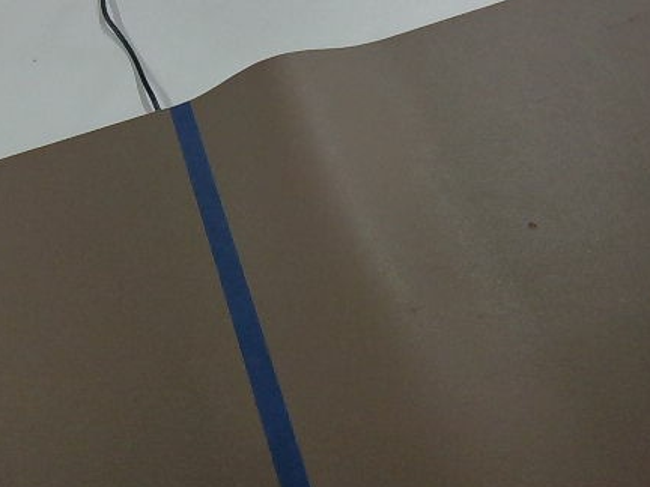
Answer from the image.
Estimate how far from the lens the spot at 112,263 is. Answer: It's 12in away.
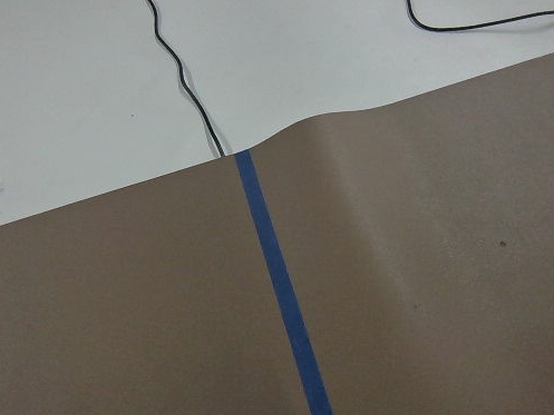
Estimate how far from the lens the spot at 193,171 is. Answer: It's 13in away.
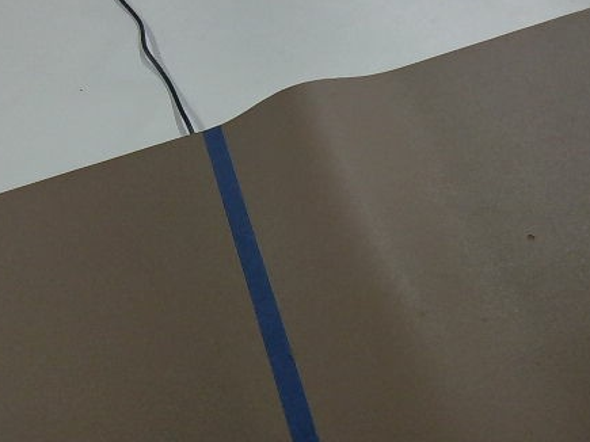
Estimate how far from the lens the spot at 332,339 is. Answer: It's 10in away.
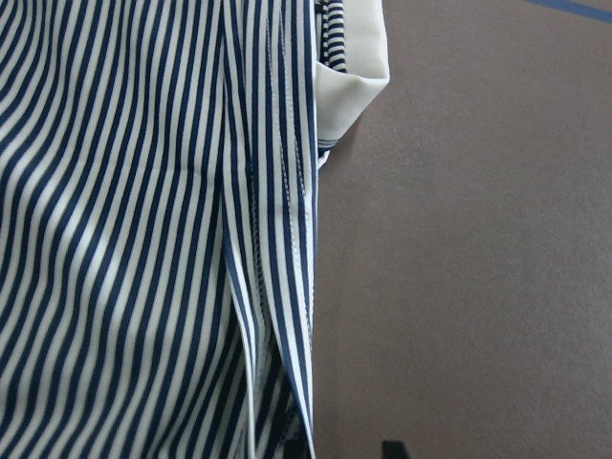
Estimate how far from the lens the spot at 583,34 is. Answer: It's 11in away.
